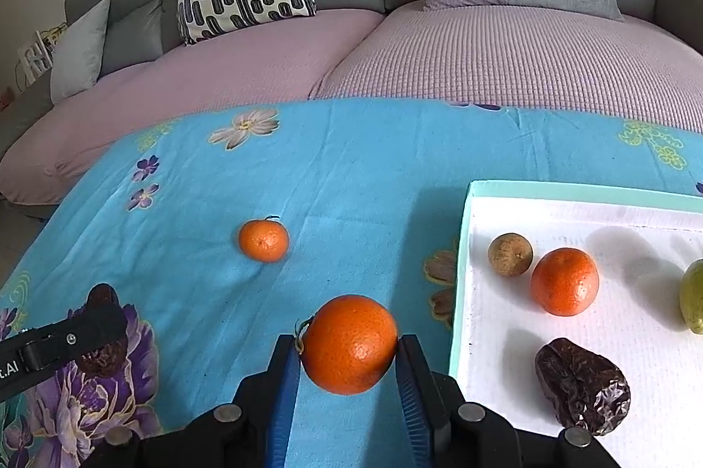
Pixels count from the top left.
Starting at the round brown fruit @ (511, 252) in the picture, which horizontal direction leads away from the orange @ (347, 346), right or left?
right
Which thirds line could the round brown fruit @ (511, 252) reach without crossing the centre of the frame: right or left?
right
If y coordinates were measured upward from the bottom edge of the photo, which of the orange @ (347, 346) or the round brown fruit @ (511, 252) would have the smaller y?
the orange
